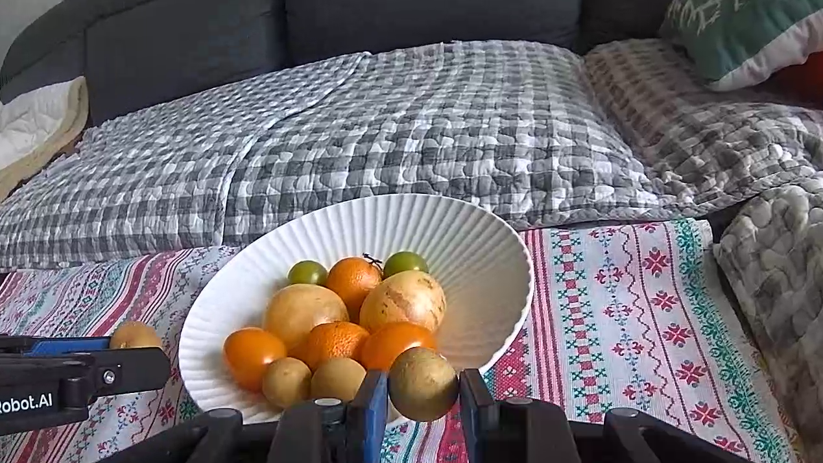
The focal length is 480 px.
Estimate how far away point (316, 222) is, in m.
0.357
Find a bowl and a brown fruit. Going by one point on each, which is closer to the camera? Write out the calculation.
Bowl: at (478, 243), depth ≈ 30.3 cm
Brown fruit: at (422, 382), depth ≈ 13.7 cm
Compare the depths: 13.7 < 30.3
Closer to the camera: brown fruit
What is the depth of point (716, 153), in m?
0.305
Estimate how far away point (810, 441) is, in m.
0.176
